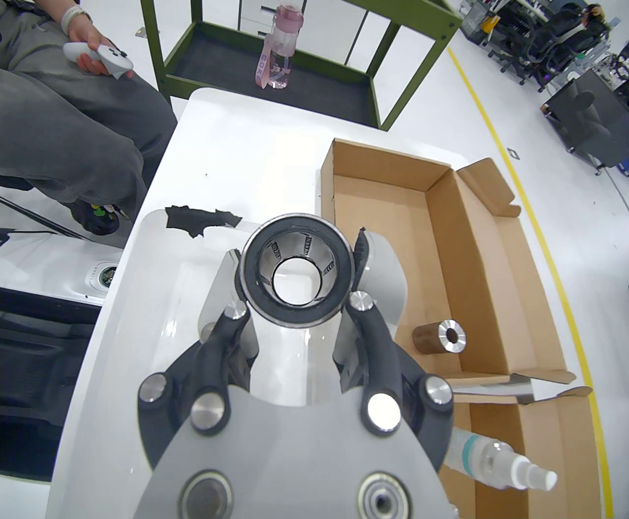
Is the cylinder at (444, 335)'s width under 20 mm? no
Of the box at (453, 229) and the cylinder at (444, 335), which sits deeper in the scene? the box
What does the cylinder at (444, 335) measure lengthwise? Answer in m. 0.063 m
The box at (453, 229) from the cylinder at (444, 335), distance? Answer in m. 0.177 m
